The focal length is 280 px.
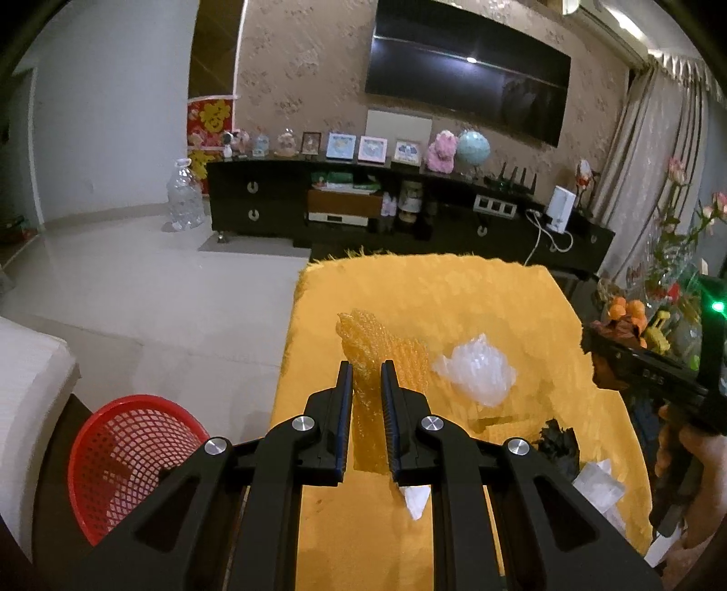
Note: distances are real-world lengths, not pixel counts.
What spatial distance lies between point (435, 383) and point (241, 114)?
1.715m

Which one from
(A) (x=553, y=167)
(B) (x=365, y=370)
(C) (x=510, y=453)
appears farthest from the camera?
(A) (x=553, y=167)

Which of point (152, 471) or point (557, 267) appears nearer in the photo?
point (152, 471)

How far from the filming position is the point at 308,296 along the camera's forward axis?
0.427 meters

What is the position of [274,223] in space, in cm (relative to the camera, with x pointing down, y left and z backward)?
(-37.6, 42.8, -125.9)

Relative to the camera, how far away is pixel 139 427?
0.232 m

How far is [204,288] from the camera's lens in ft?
3.331

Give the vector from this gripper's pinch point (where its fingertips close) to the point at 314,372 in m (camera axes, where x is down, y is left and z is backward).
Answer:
(0.047, 0.057, -0.186)

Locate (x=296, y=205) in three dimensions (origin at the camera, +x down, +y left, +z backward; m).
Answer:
(-0.446, 0.310, -1.215)

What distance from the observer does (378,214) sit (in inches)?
51.35

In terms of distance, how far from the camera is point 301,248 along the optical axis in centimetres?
133.4

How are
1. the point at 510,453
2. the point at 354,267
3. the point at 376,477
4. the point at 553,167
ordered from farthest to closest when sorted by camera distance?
1. the point at 553,167
2. the point at 354,267
3. the point at 376,477
4. the point at 510,453

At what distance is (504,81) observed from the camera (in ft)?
3.432

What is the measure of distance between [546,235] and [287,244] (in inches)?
53.01

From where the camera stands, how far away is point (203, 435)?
217mm

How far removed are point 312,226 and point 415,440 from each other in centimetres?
131.3

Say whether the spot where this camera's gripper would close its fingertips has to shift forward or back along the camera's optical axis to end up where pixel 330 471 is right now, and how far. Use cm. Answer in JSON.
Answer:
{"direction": "back", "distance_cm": 6.8}

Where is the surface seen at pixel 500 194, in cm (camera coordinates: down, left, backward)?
(-51.1, -65.1, -115.4)

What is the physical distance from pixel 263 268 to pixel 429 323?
37.01 inches

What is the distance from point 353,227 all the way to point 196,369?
94.4cm

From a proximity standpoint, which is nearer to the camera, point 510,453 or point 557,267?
point 510,453

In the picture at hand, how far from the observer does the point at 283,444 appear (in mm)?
66

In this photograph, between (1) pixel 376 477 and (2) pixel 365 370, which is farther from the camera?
(1) pixel 376 477

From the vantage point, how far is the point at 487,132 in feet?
4.424

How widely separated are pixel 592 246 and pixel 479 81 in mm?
1157

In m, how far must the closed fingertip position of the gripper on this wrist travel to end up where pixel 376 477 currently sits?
0.160

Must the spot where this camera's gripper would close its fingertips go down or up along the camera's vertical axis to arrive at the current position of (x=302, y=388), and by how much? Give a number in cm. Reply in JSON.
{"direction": "down", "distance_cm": 6.1}
